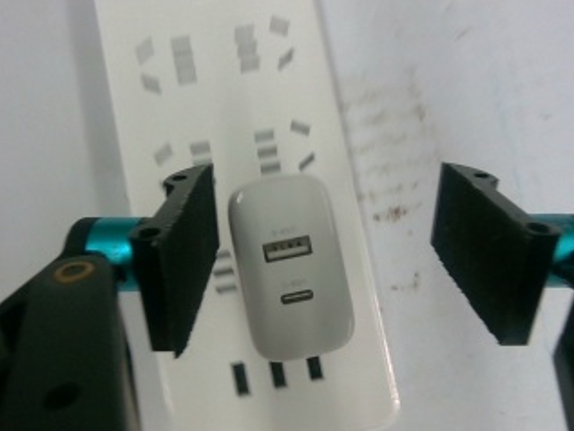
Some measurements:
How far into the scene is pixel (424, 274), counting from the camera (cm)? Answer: 17.9 cm
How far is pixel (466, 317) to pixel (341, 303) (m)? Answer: 0.077 m
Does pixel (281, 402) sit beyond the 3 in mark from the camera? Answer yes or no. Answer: yes
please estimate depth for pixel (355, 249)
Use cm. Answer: 15.1 cm
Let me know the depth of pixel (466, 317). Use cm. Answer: 17.8 cm
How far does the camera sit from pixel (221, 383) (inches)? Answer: 5.8 in
